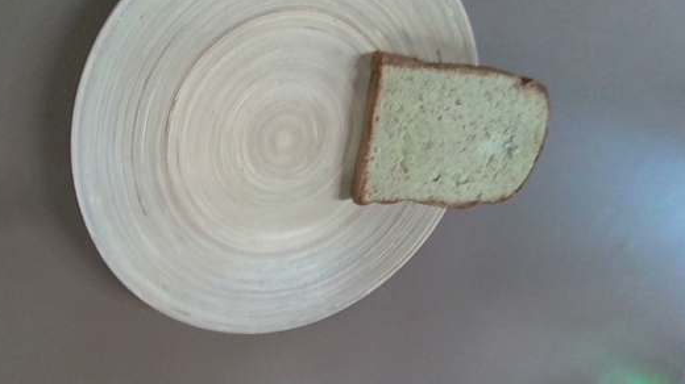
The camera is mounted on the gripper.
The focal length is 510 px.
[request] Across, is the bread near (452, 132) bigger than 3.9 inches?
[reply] yes
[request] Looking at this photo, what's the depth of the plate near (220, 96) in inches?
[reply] 13.5 inches
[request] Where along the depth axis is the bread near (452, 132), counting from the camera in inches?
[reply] 15.2 inches
